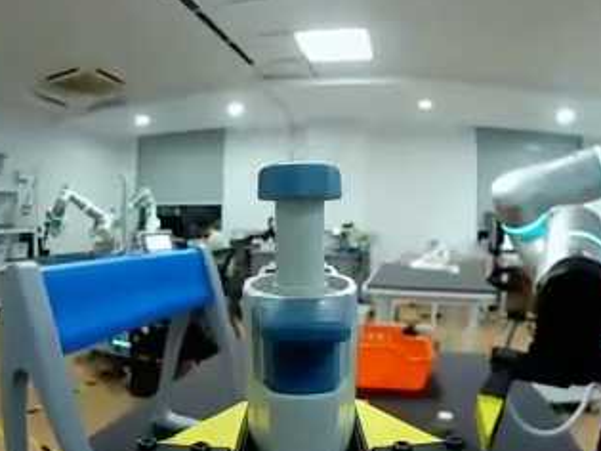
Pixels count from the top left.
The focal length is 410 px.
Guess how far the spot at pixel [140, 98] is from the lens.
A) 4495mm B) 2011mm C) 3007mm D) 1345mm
A
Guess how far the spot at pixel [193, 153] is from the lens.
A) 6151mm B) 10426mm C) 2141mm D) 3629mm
A
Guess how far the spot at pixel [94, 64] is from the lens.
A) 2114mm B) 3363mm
B
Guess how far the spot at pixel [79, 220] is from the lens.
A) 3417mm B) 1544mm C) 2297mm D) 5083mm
D
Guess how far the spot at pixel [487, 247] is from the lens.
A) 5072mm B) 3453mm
A
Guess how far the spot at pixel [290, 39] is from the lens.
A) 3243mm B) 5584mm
A
